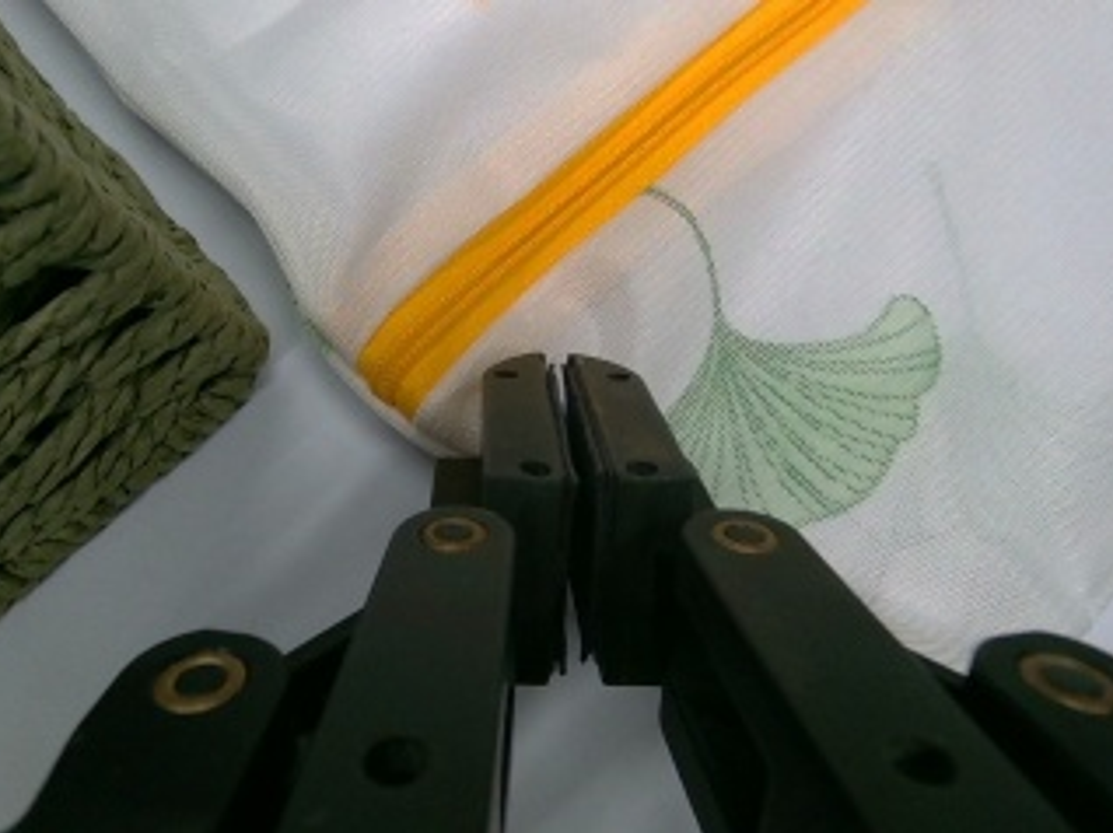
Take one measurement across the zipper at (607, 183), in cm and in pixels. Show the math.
Real size ≈ 1.2 cm
Endpoints: (578, 151), (627, 205)
Apparent size = √((627 - 578)² + (205 - 151)²) = 73 px
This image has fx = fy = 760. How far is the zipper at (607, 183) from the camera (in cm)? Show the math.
Depth = focal length · real size / apparent size = 760 · 1.2 / 73 = 12.5 cm
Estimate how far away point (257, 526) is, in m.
0.11
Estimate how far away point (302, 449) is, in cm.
11.6
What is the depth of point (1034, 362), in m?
0.12
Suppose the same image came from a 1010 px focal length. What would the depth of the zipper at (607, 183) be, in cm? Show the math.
Depth = focal length · real size / apparent size = 1010 · 1.2 / 73 = 16.6 cm
